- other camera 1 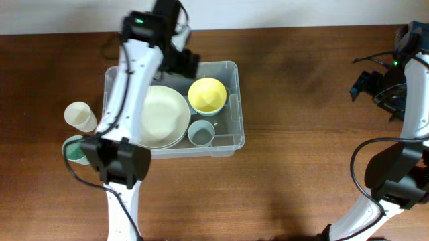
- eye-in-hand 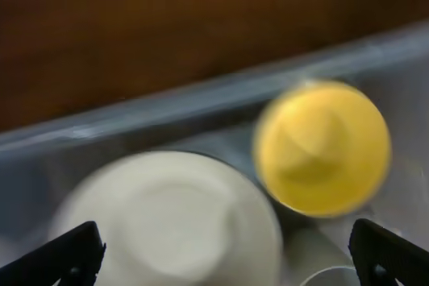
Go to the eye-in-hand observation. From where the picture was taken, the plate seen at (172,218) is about 0.282 metres away.
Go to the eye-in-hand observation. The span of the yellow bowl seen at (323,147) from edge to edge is 0.120 metres.
